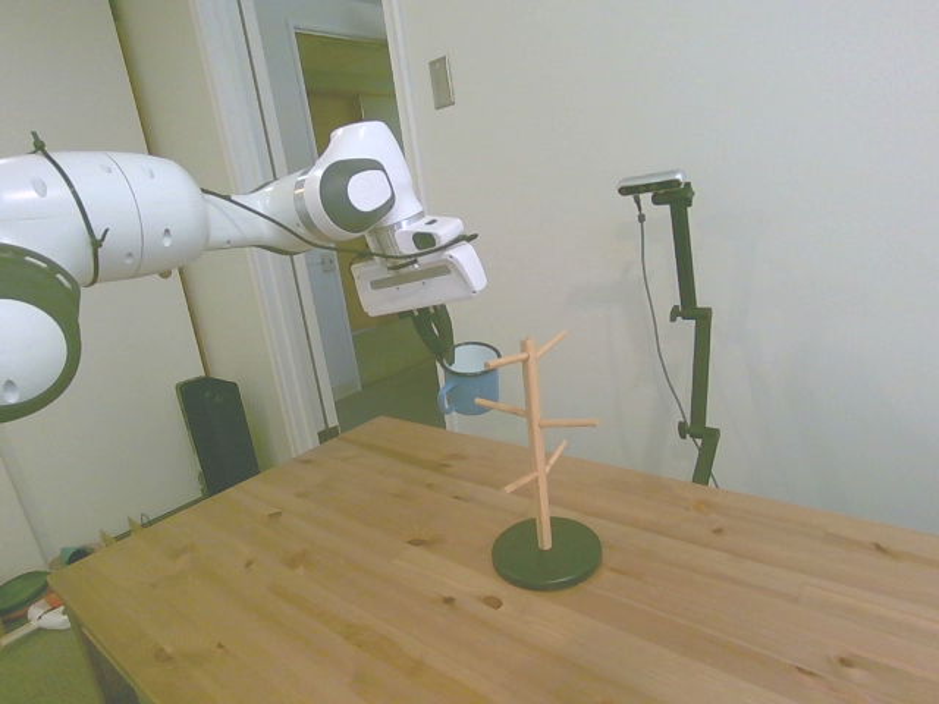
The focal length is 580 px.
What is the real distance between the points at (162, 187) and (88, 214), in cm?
6.6
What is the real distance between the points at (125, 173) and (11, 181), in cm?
7.9
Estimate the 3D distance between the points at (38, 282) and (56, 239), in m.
0.059
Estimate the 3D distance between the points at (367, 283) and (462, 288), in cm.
15.5
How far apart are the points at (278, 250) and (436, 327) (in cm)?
23.7
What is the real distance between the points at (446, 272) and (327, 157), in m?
0.203
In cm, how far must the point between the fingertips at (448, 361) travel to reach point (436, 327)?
6.1
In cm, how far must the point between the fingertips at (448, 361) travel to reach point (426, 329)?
6.1
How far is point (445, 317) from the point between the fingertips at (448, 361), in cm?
7.0
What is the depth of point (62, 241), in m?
0.439
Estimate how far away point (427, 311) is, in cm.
82.3
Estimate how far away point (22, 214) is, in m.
0.420
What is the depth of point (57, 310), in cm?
39.6
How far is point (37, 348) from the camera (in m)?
0.379
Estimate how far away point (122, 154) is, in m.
0.490
